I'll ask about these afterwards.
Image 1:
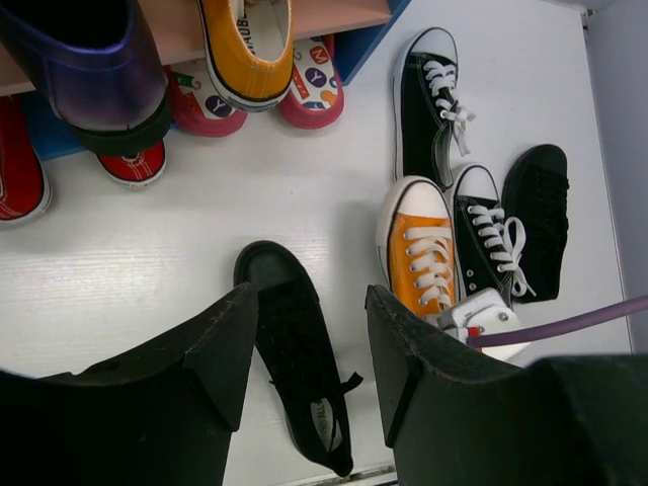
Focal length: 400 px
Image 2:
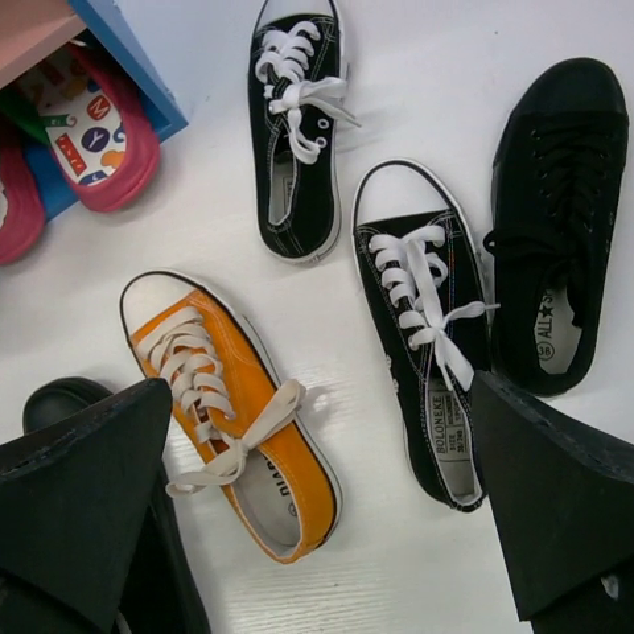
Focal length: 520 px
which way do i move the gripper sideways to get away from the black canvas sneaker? left
